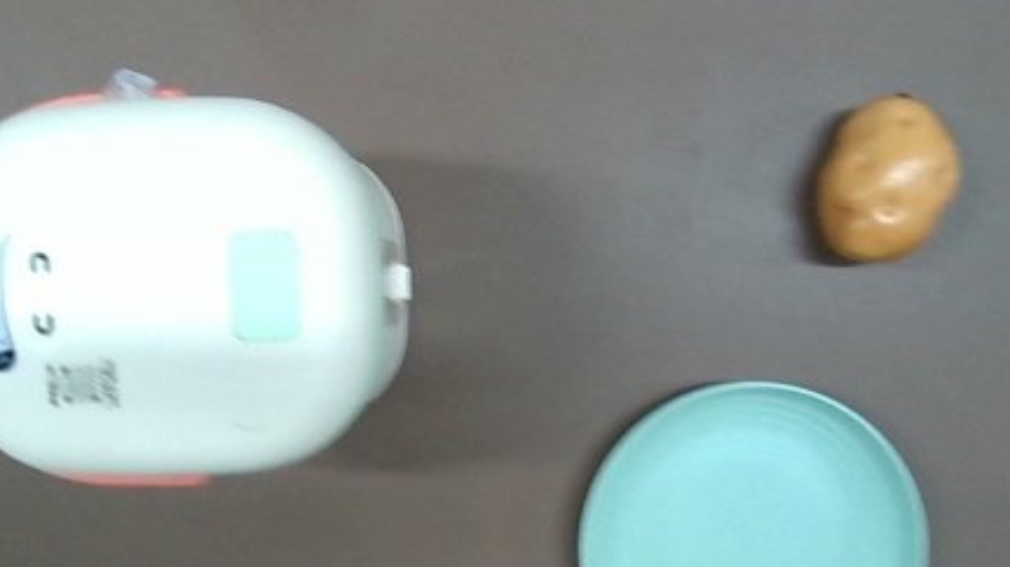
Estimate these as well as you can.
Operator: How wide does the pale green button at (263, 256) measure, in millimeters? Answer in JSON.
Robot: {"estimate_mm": 27}
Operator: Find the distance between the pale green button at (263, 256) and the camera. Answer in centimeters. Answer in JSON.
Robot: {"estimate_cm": 37.0}
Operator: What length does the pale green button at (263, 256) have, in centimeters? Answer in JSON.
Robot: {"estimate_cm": 4.5}
